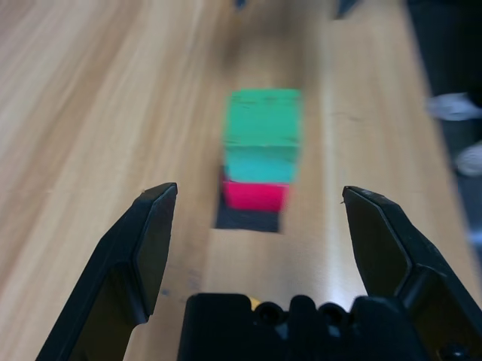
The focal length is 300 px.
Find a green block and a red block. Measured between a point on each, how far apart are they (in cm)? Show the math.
Green block: pixel (263, 127), depth ≈ 15.7 cm
Red block: pixel (265, 197), depth ≈ 20.0 cm
Offset in the image plane ≈ 4.0 cm
Depth offset = 20.0 - 15.7 = 4.3 cm
Straight-line distance = sqrt(offset in the image plane^2 + depth offset^2) = sqrt(4.0^2 + 4.3^2) = 5.9 cm
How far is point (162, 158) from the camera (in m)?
0.250
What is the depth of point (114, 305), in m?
0.073
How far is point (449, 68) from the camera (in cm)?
128.5
